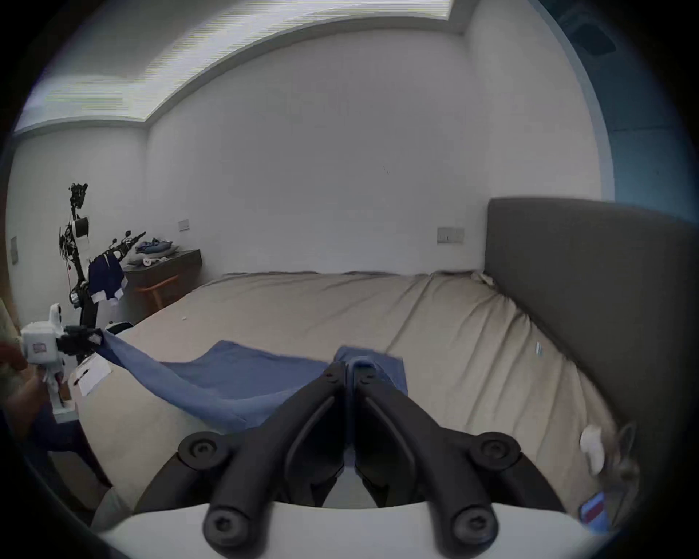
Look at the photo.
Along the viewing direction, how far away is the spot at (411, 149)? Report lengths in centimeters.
Close to 104.8 cm.
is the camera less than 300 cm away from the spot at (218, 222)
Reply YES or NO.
YES
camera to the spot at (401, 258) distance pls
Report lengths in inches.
50.9 in or so.
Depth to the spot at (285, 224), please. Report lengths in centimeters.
I'd estimate 134.7 cm.
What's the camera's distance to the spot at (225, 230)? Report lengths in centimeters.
It's 144.2 cm away.
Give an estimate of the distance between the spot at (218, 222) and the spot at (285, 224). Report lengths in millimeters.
Roughly 629 mm in a straight line.
